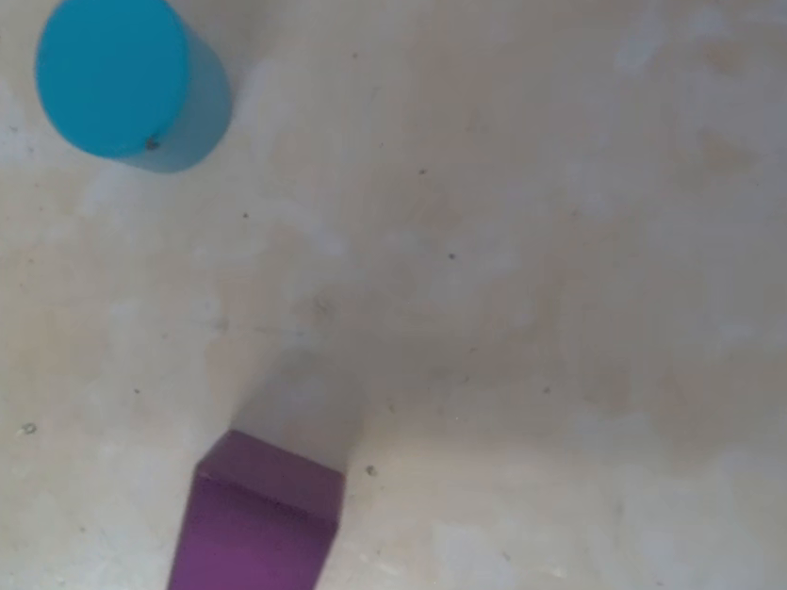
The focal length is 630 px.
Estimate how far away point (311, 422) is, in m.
0.14
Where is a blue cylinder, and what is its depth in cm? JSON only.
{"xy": [130, 78], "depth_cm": 10.4}
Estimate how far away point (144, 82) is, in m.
0.10
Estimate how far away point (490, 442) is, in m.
0.14
